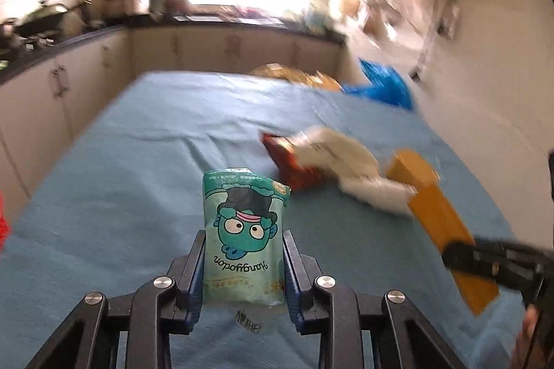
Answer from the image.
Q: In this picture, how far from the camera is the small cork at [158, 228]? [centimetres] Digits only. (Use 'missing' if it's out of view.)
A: missing
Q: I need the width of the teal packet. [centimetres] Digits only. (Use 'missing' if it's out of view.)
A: 3.6
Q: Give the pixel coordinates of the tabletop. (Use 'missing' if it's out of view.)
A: [154, 166]
